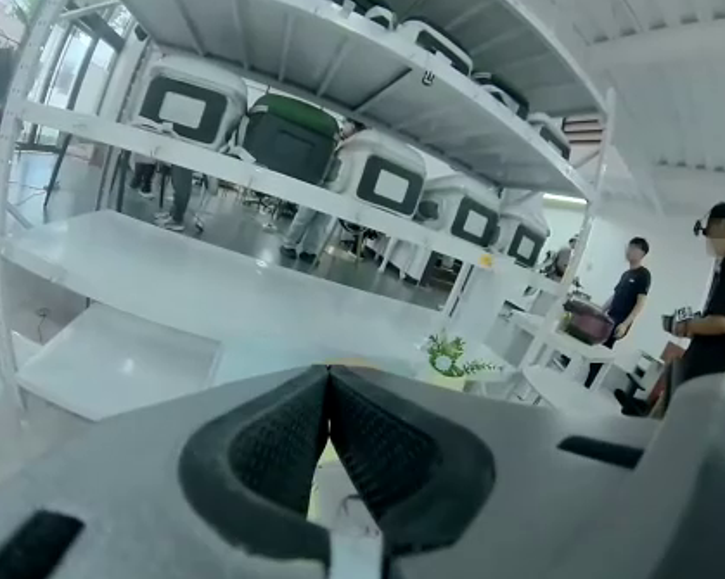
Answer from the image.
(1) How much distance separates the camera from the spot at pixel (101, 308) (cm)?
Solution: 90.8 centimeters
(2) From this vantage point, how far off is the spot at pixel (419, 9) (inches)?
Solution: 25.6 inches
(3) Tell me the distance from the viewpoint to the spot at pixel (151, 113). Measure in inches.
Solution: 17.3 inches
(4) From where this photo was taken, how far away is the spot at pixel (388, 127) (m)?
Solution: 1.078 meters
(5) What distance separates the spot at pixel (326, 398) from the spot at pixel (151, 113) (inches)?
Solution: 31.3 inches
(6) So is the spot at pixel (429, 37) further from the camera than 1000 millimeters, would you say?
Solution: No
